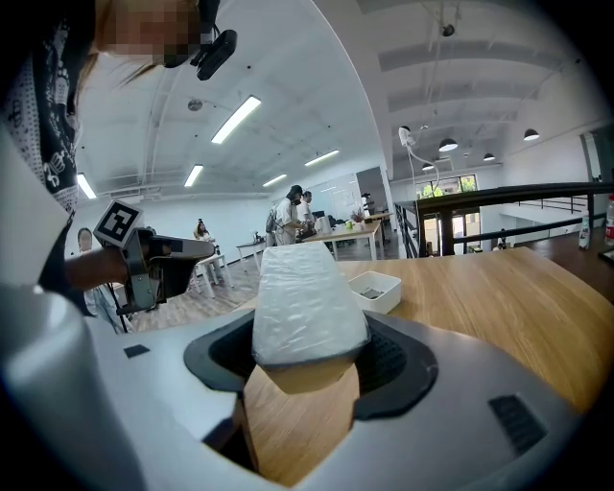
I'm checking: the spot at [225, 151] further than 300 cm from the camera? Yep.
